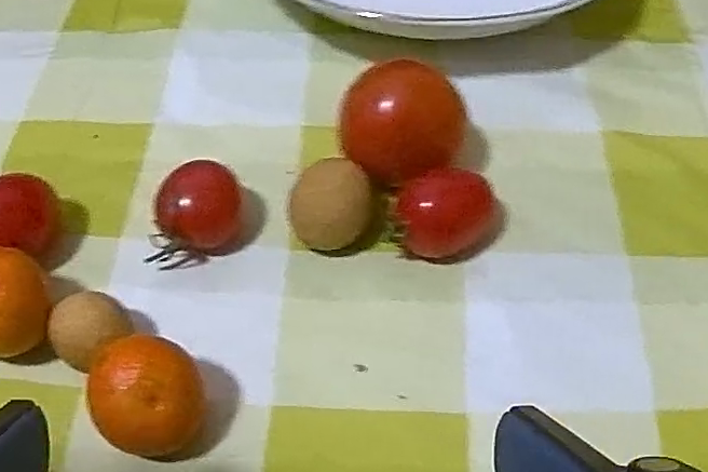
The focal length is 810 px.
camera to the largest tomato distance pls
253 millimetres
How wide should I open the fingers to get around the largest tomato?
42 millimetres
